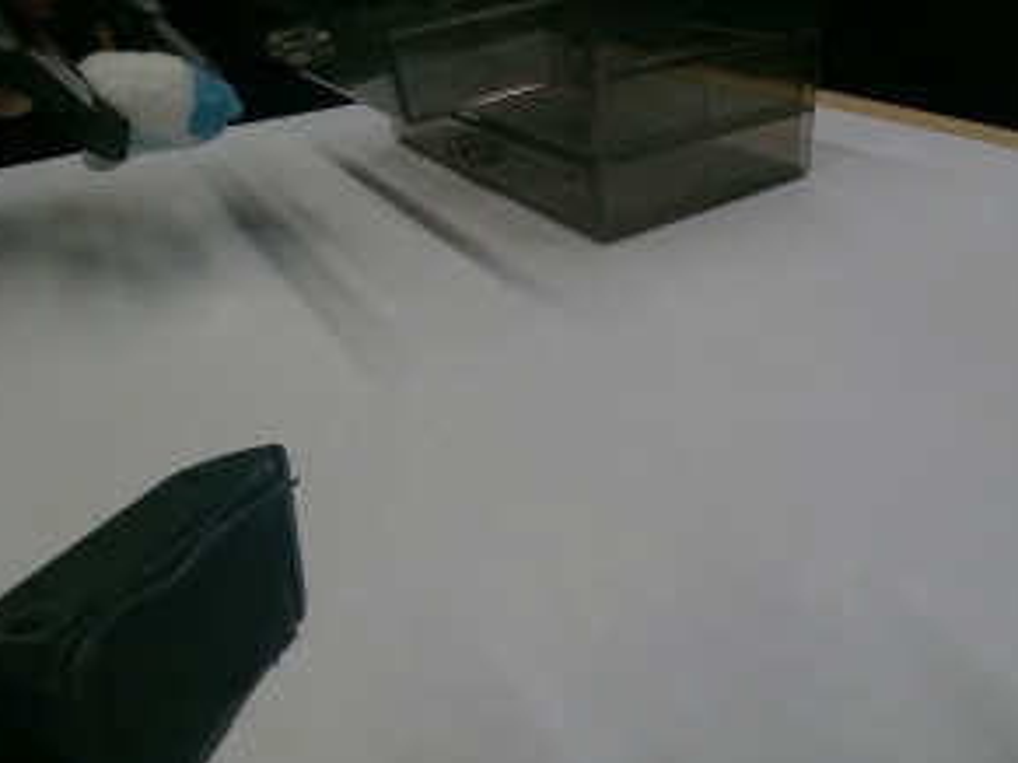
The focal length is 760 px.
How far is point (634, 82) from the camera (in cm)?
31.2
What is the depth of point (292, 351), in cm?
27.9
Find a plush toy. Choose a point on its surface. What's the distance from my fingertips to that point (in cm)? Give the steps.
Where the fingertips would meet: pixel (664, 464), depth ≈ 11.2 cm
Plush toy: pixel (152, 96), depth ≈ 30.3 cm
Ahead = object depth - fingertip depth = 30.3 - 11.2 = 19.1 cm
Right of the fingertips ≈ -19.0 cm
Down from the fingertips ≈ -13.7 cm
Straight-line distance = √(ahead² + right² + down²) = √(19.1² + (-19.0)² + (-13.7)²) = 30.2 cm
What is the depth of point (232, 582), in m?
0.07
